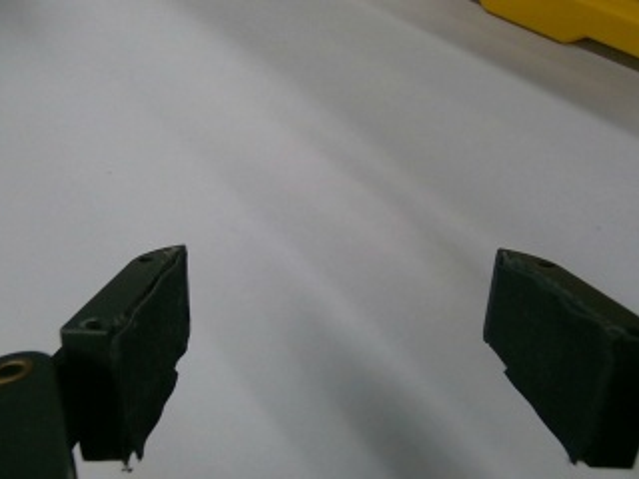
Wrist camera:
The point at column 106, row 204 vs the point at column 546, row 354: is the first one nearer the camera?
no
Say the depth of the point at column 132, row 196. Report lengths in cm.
21.2 centimetres
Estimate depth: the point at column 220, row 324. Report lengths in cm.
17.4 centimetres
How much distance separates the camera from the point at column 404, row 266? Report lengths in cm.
17.8 centimetres
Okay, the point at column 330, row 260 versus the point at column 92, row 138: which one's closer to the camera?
the point at column 330, row 260
